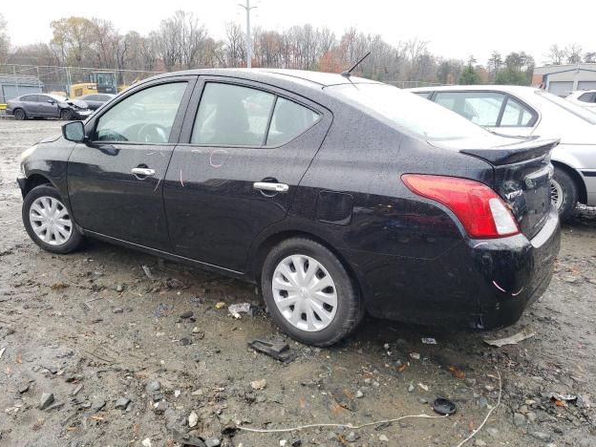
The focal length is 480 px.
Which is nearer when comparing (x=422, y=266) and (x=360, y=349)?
(x=422, y=266)

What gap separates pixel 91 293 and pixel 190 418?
183 cm

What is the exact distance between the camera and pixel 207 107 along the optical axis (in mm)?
3447

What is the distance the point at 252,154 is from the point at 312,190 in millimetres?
544

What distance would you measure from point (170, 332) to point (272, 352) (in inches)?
30.1

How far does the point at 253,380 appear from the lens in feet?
9.00

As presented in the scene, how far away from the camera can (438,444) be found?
7.48 feet

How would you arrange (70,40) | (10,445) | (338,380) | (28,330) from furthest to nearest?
1. (70,40)
2. (28,330)
3. (338,380)
4. (10,445)

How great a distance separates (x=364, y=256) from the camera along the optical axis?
266 centimetres

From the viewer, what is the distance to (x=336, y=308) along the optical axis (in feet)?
9.49

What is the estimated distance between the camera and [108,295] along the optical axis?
3799 millimetres

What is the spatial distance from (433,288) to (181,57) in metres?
74.8

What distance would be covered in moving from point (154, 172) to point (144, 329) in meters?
1.13

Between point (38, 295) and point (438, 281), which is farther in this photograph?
point (38, 295)

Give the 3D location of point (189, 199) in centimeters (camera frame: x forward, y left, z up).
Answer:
(335, 75, 17)

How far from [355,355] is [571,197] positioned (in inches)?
152

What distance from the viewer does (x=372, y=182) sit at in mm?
2617

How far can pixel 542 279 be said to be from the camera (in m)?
2.79

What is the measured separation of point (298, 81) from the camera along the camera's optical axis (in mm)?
3127

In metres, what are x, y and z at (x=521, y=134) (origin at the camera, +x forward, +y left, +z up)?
(5.76, -2.65, 1.06)

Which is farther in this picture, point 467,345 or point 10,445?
point 467,345

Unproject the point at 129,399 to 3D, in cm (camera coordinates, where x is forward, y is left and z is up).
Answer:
(256, 90, -94)

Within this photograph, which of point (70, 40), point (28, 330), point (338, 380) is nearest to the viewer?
point (338, 380)
